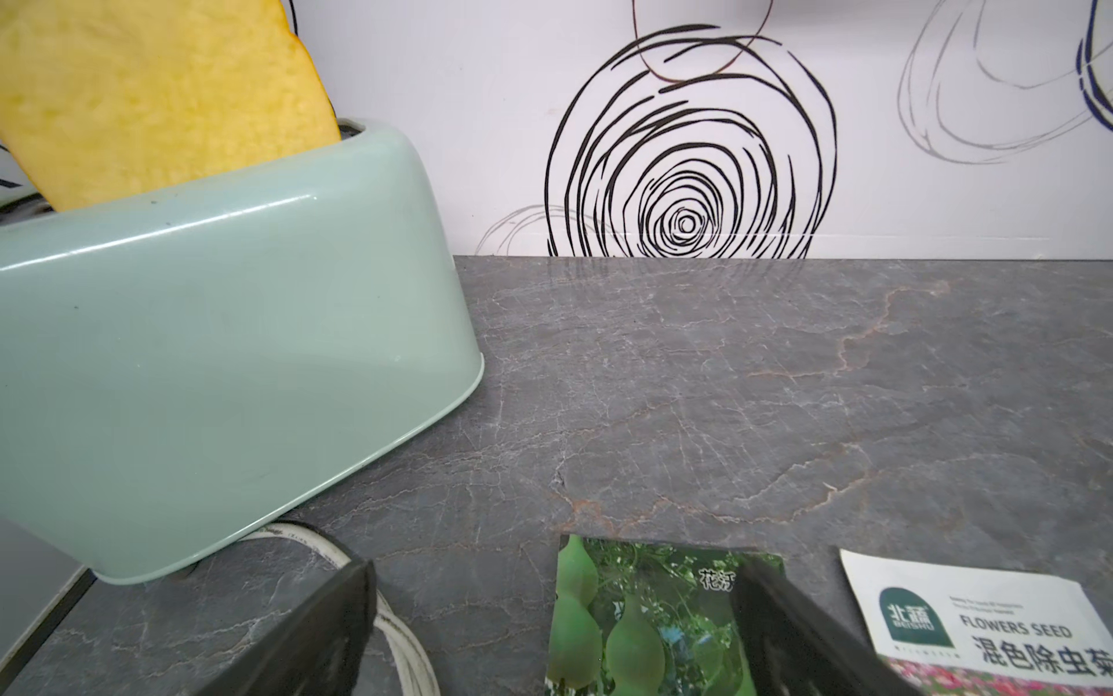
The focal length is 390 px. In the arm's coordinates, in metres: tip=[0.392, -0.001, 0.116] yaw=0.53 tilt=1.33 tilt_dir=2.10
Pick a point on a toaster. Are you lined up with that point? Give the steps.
Toaster: pixel (211, 362)
Going straight down, the gripper lands at: (557, 686)
Offset right in the picture ≈ -0.144 m
Offset up in the picture ≈ 0.084 m
Picture right, in the arm's axes = (cos(yaw), sin(yaw)) = (cos(0.53), sin(0.53)) = (0.863, 0.506)
Picture up, in the arm's axes = (-sin(yaw), cos(yaw)) = (-0.506, 0.863)
Move = offset right × picture right + offset up × picture up = -0.144 × (0.863, 0.506) + 0.084 × (-0.506, 0.863) = (-0.167, 0.000) m
Goal = tip + move = (0.392, -0.001) + (-0.167, 0.000) = (0.225, -0.001) m
Distance to move = √((-0.167)² + 0.000²) = 0.167 m
Lined up (within 0.02 m)? 0.167 ≥ 0.02, so no
